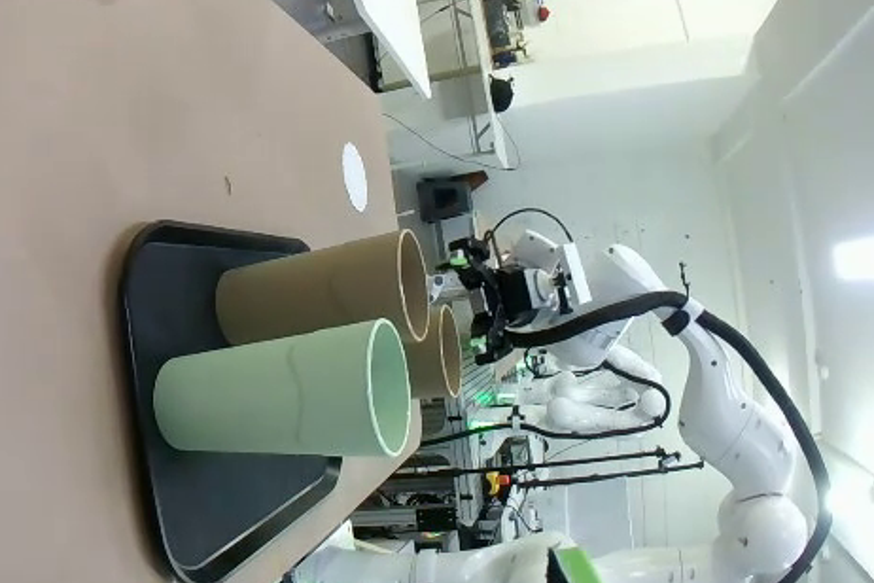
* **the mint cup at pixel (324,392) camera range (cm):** 38.5
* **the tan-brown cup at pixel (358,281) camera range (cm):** 48.2
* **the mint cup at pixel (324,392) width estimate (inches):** 2.7
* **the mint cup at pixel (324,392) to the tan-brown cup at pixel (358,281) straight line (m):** 0.120
